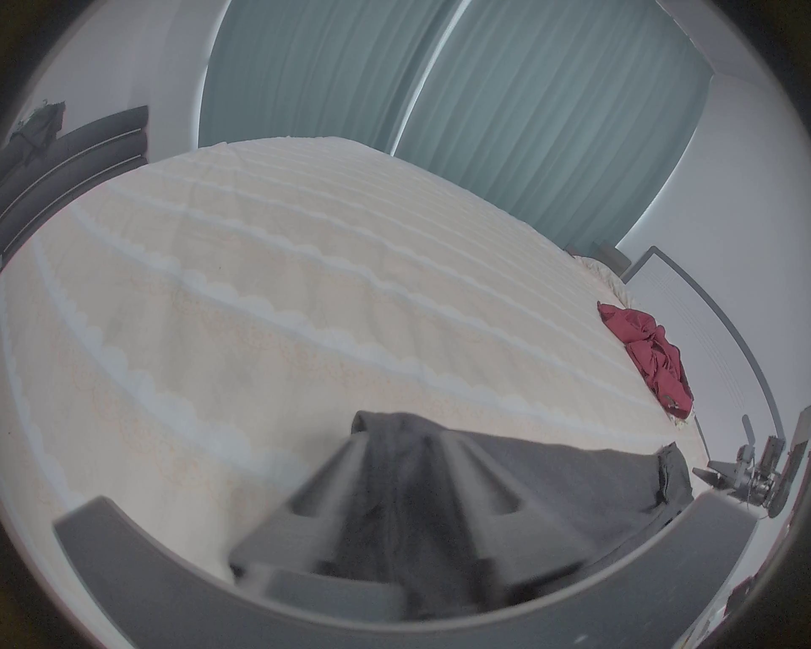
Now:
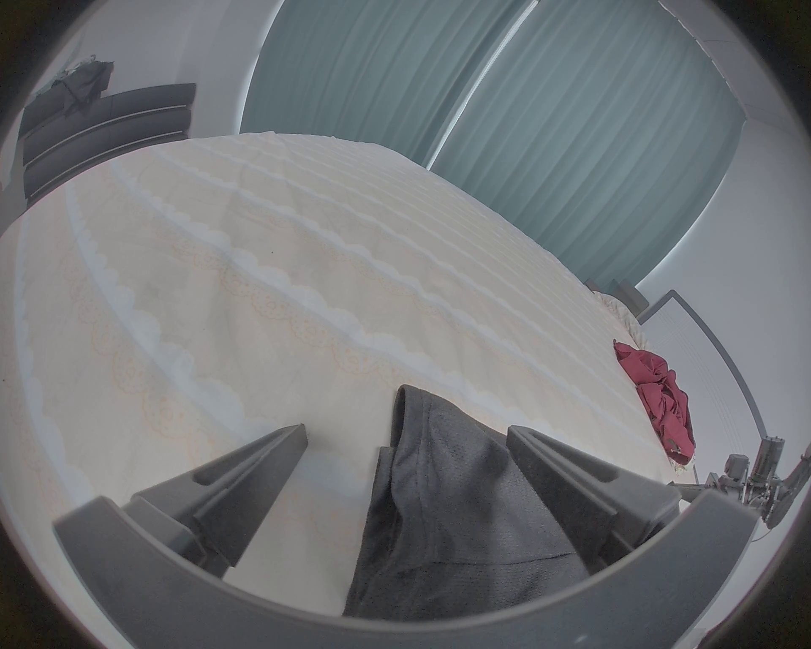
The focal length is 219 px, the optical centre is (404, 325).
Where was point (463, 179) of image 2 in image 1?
[429, 159]
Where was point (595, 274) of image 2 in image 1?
[574, 238]
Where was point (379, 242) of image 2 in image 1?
[330, 237]
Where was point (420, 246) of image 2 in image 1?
[375, 235]
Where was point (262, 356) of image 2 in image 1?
[214, 369]
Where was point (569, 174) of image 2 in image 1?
[536, 142]
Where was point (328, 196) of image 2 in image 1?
[278, 199]
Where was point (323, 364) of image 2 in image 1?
[271, 368]
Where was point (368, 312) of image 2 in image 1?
[316, 310]
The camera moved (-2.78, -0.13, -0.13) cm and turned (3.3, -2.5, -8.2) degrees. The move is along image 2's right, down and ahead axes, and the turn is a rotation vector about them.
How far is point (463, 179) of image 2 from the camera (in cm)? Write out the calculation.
In image 1: (429, 159)
Lens distortion: too large to triangulate
Estimated depth ≈ 116.6 cm
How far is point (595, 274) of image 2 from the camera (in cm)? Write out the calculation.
In image 1: (574, 238)
Lens distortion: too large to triangulate
Estimated depth ≈ 123.9 cm
